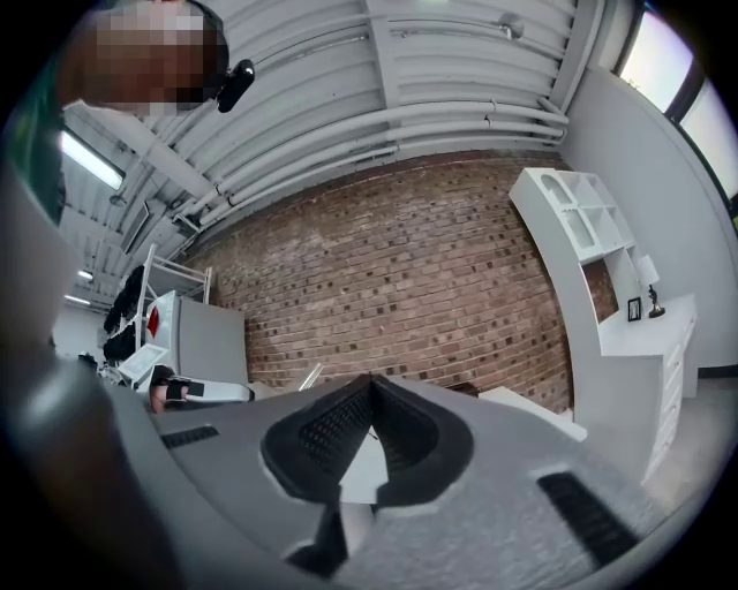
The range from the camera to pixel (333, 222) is 1.241 meters.
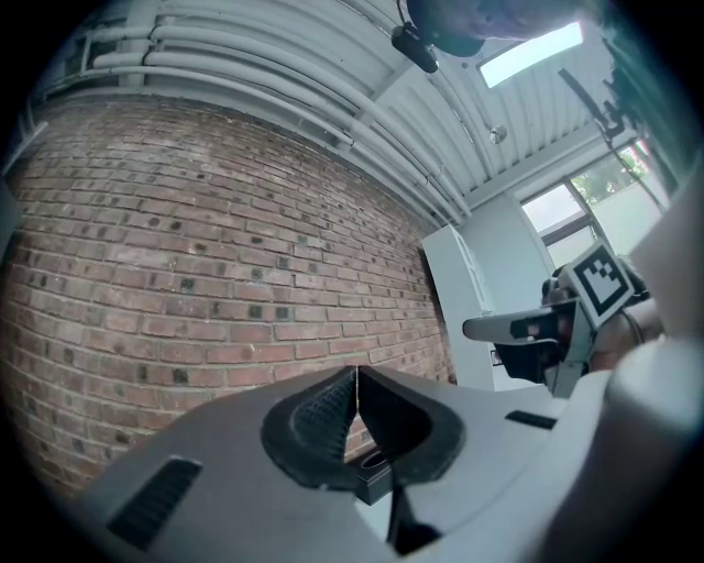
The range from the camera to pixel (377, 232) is 0.989 meters.
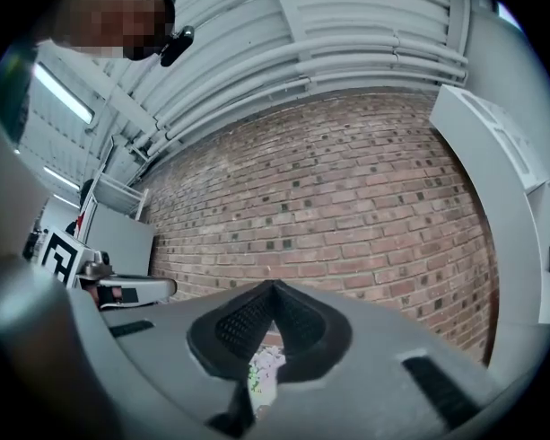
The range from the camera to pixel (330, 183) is 0.603 meters.
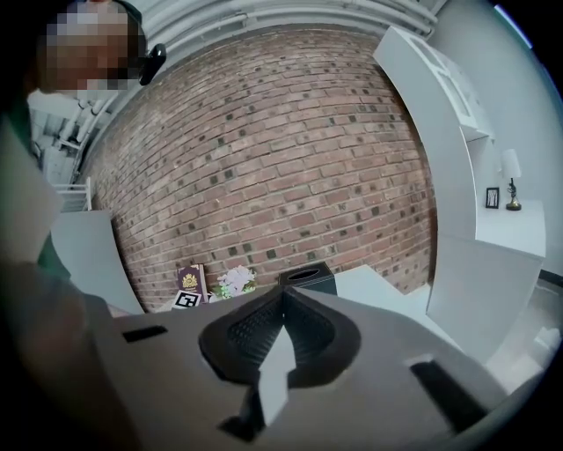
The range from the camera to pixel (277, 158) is 0.550 meters.
